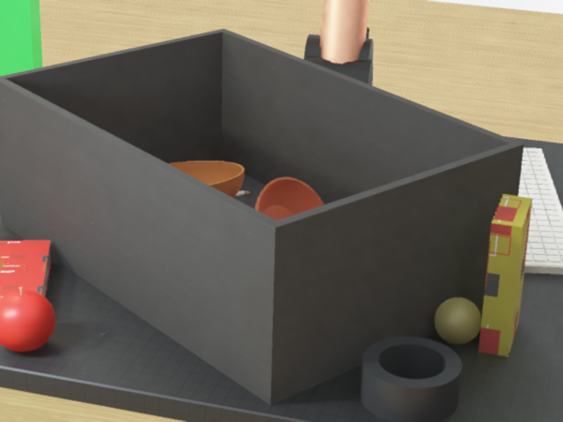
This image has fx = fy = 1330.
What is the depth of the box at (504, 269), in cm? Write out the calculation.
Actual size ≈ 19.2 cm
Edges: (495, 354), (513, 196)
Apparent size = √((513 − 495)² + (354 − 196)²) = 159 px
Depth = focal length × actual size / apparent size = 1330 × 19.2 / 159 = 160.6 cm
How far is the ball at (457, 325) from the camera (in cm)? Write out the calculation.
Actual size ≈ 5.6 cm
Edges: (457, 297), (457, 344)
Apparent size = 344 − 297 = 47 px
Depth = focal length × actual size / apparent size = 1330 × 5.6 / 47 = 158.5 cm
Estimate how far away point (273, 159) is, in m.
2.01
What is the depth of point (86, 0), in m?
6.07
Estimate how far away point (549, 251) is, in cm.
182.5
